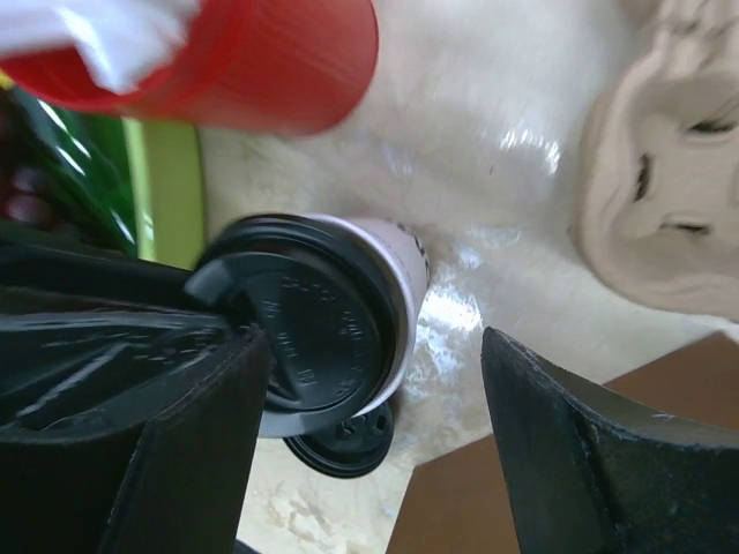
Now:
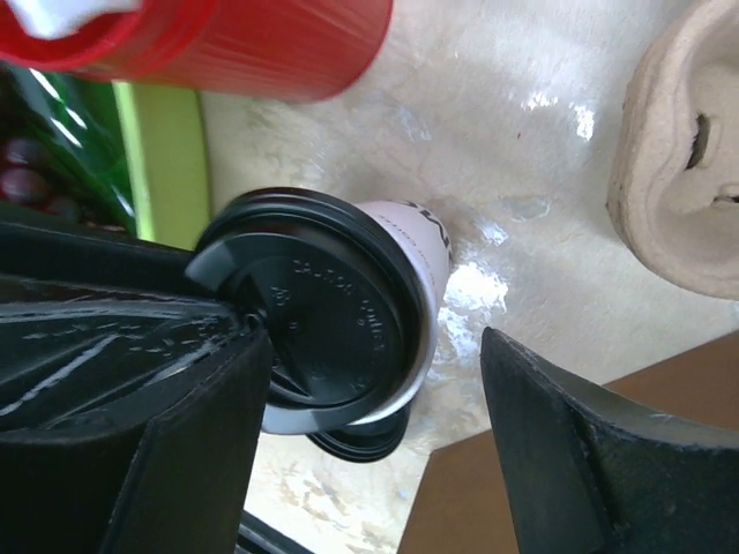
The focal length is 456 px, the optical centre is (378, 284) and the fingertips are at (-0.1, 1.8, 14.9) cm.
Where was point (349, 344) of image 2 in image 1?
[333, 351]
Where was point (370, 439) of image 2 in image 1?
[354, 456]
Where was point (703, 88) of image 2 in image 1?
[646, 132]
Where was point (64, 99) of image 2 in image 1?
[71, 132]
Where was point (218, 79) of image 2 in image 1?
[222, 117]
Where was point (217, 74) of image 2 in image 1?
[222, 113]
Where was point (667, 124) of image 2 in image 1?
[614, 161]
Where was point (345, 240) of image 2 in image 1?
[331, 259]
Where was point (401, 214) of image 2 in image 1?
[386, 237]
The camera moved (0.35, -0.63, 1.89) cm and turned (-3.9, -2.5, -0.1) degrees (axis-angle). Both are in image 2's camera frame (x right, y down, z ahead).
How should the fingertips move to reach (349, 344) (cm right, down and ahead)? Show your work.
In image 1: (333, 351)
Lens distortion: small
Corrected for the turn = (333, 351) rotated by (3.9, 2.5, 0.1) degrees = (353, 319)
Disparity in y = 319 − 344 = -25 px
Pixels from centre = 319 − 284 = 35 px
Depth = (focal length × move down − pixels from centre × move ahead) ÷ disparity = (456 × (-0.63) − 35 × 1.89) ÷ (-25) = (-287.28 − 66.15) ÷ (-25) = -353.43 ÷ (-25) = 14.1 cm
Right of the camera = (x − centre x) × depth ÷ focal length = (349 − 378) × 14.1 ÷ 456 = -0.9 cm
Down from the camera = (y − centre y) × depth ÷ focal length = (344 − 284) × 14.1 ÷ 456 = 1.9 cm
Offset = (right, down, depth) − fingertips = (-0.9, 1.9, 14.1) − (-0.1, 1.8, 14.9) = (-0.8, 0.1, -0.8) cm
Between the fingers? yes
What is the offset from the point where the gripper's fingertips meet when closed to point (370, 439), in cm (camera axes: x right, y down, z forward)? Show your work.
In image 1: (354, 456)
Lens distortion: small
Corrected for the turn = (354, 456) rotated by (3.9, 2.5, 0.1) degrees = (374, 421)
Disparity in y = 421 − 439 = -18 px
Pixels from centre = 421 − 284 = 137 px
Depth = (focal length × move down − pixels from centre × move ahead) ÷ disparity = (456 × (-0.63) − 137 × 1.89) ÷ (-18) = (-287.28 − 258.93) ÷ (-18) = -546.21 ÷ (-18) = 30.3 cm
Right of the camera = (x − centre x) × depth ÷ focal length = (370 − 378) × 30.3 ÷ 456 = -0.5 cm
Down from the camera = (y − centre y) × depth ÷ focal length = (439 − 284) × 30.3 ÷ 456 = 10.3 cm
Offset = (right, down, depth) − fingertips = (-0.5, 10.3, 30.3) − (-0.1, 1.8, 14.9) = (-0.4, 8.5, 15.4) cm
Between the fingers? no
